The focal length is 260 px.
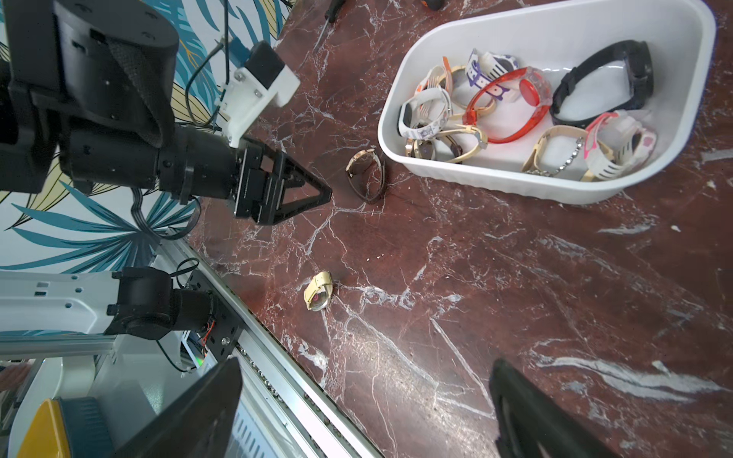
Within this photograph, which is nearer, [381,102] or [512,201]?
[512,201]

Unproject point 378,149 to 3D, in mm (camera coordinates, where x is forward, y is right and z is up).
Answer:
(381, 28, 104)

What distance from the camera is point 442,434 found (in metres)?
0.25

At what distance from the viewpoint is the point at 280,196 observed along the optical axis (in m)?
0.24

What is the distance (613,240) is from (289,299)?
378 mm

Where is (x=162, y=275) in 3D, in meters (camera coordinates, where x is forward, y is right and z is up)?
(0.389, -0.298, -0.072)

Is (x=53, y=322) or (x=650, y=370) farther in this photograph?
(x=53, y=322)

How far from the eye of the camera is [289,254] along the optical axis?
41.7cm

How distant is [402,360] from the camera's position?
28.5cm

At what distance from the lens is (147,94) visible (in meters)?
0.16

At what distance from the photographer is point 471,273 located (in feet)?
0.90

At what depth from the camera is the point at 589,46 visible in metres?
0.25

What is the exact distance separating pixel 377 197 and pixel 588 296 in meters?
0.23

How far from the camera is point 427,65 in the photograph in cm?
32.5

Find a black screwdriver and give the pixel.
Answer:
[333, 10]

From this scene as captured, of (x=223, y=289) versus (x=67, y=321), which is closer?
(x=67, y=321)

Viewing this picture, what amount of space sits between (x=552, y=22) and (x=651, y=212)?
18.4cm

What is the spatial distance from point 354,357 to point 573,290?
0.767 ft
